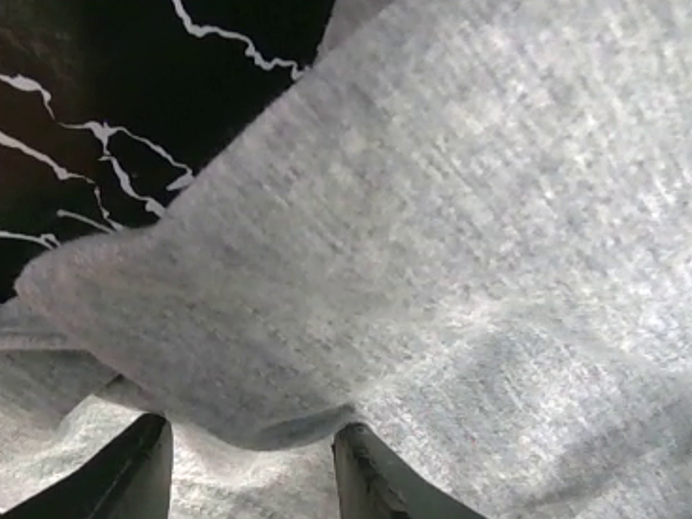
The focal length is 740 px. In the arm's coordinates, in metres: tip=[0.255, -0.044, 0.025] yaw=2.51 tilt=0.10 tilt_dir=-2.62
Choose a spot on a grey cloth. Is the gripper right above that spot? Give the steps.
Grey cloth: at (543, 234)
Where the gripper would land: (251, 373)
Offset right in the image: about 0.038 m
Offset up in the image: about 0.062 m
Image right, in the arm's axes = (cos(yaw), sin(yaw)) = (cos(2.51), sin(2.51)) = (-0.807, 0.590)
Image up, in the arm's axes = (-sin(yaw), cos(yaw)) = (-0.590, -0.807)
Move = offset right * image right + offset up * image up = 0.038 * (-0.807, 0.590) + 0.062 * (-0.590, -0.807) = (-0.067, -0.028) m
New position = tip + move = (0.255, -0.044) + (-0.067, -0.028) = (0.188, -0.072) m
Distance to move = sqrt((-0.067)^2 + (-0.028)^2) = 0.073 m
Lined up (within 0.02 m)? 0.073 >= 0.02, so no
